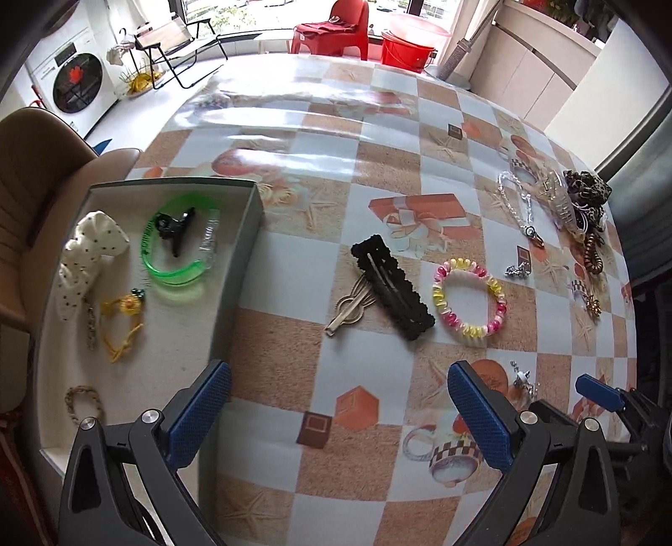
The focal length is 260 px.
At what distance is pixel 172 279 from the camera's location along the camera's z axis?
164 millimetres

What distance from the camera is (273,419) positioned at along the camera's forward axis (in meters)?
0.155

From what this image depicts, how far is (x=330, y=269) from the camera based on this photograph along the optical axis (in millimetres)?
191

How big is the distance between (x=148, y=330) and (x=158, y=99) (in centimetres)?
190.8

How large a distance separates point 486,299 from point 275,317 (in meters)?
0.171

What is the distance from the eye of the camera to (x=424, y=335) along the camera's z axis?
18.1 centimetres

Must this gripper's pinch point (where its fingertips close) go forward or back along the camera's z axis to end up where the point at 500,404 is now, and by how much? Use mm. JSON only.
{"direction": "back", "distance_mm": 60}

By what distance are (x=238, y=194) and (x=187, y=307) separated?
3.70 inches

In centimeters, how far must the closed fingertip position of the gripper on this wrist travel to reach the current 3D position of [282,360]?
5.6

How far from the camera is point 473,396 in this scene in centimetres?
7.9

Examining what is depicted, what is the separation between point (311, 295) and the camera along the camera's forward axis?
18.4 cm

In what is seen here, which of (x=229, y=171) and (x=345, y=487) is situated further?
(x=229, y=171)

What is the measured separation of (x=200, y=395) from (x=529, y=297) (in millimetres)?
266

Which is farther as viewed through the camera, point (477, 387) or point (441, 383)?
point (441, 383)

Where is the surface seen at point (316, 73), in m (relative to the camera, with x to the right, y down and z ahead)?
(-0.032, -0.304, 0.274)

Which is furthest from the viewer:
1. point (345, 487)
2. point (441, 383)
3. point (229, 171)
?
point (229, 171)

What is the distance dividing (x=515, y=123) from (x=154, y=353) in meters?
0.550

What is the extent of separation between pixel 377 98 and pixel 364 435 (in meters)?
0.360

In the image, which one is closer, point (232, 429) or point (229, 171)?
point (232, 429)

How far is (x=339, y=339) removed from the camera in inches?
6.92

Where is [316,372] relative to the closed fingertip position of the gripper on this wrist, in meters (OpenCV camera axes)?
(-0.015, 0.023, 0.037)

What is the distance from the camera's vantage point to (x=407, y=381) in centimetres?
17.0

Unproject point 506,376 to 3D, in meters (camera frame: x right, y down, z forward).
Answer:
(0.141, 0.075, 0.175)

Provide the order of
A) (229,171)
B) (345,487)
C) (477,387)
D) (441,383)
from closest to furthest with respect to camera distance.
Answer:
(477,387), (345,487), (441,383), (229,171)

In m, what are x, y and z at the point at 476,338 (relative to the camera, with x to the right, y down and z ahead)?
(0.111, 0.041, 0.184)

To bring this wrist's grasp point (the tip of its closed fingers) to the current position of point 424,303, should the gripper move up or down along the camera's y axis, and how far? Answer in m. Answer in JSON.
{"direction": "up", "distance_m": 0.023}

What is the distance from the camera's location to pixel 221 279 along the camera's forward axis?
179mm
